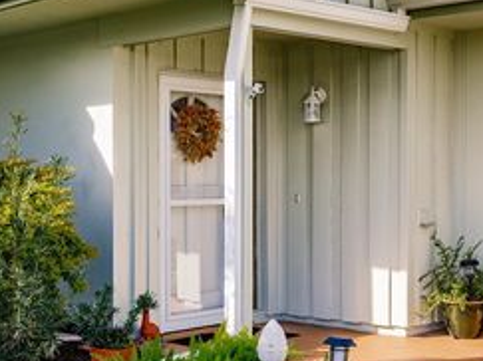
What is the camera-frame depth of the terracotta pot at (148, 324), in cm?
667.6
